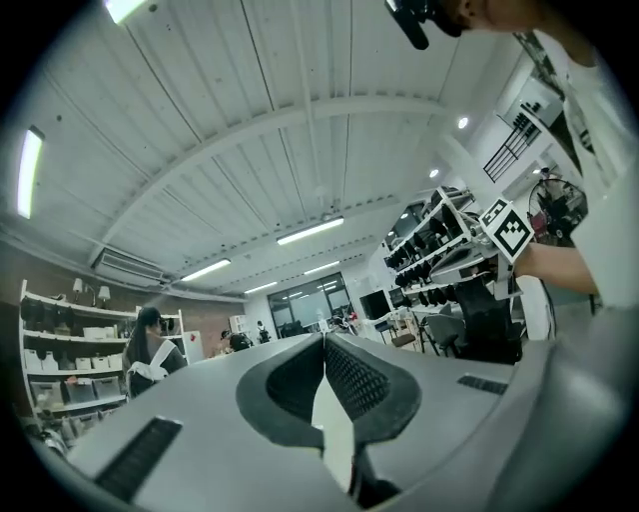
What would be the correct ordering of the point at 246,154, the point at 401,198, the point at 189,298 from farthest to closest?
the point at 189,298 → the point at 401,198 → the point at 246,154

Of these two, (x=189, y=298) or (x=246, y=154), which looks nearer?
(x=246, y=154)

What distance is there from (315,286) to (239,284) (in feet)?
9.13

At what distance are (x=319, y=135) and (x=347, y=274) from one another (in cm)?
478.2

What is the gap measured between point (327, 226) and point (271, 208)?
1.05 m

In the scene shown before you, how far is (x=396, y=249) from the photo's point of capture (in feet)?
9.53

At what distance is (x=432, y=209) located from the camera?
6.045 ft

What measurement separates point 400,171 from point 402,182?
0.39 m

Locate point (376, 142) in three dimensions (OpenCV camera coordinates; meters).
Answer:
(0.778, -1.603, 1.773)

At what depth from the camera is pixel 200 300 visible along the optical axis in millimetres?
4084

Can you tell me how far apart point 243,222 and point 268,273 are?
2.79 m

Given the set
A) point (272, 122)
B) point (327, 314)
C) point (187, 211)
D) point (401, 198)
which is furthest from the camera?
point (327, 314)

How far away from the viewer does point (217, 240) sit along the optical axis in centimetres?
263.3

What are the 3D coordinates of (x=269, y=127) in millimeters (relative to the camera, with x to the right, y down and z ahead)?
(-484, -1175, 1095)

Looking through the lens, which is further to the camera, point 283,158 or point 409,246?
point 409,246

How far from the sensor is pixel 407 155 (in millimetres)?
2100

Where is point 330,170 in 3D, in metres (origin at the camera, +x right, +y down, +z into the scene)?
(0.134, -1.267, 2.066)

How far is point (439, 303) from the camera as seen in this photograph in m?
1.93

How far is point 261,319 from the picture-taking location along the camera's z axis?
17.742 ft

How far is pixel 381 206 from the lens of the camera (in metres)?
3.17

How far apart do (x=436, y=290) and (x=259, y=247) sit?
336.8cm

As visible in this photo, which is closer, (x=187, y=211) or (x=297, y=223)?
(x=187, y=211)

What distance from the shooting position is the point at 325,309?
220.00 inches
